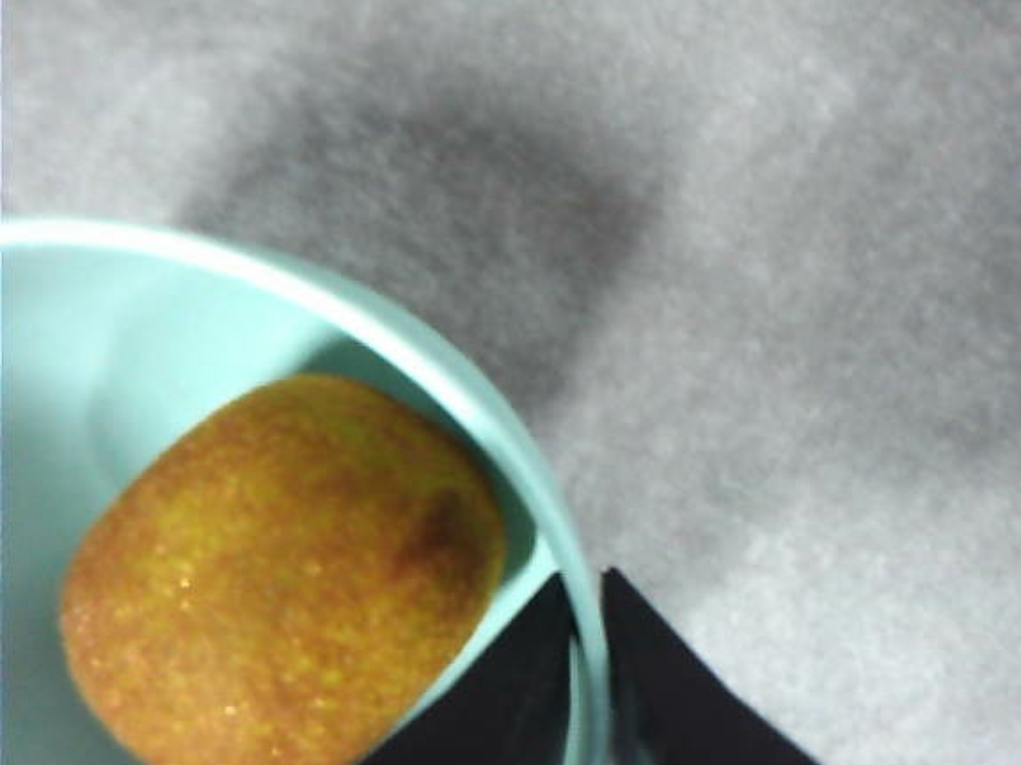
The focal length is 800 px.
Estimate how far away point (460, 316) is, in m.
0.144
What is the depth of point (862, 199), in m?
0.129
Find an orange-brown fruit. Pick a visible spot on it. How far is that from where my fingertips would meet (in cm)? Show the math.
Where the fingertips would meet: pixel (589, 597), depth ≈ 12.3 cm
Orange-brown fruit: pixel (276, 577), depth ≈ 10.1 cm
Ahead = object depth − fingertip depth = 10.1 − 12.3 = -2.2 cm
Right of the fingertips ≈ -3.9 cm
Down from the fingertips ≈ -0.8 cm
Distance = √(ahead² + right² + down²) = √((-2.2)² + (-3.9)² + (-0.8)²) = 4.5 cm
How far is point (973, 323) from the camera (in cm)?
13.2
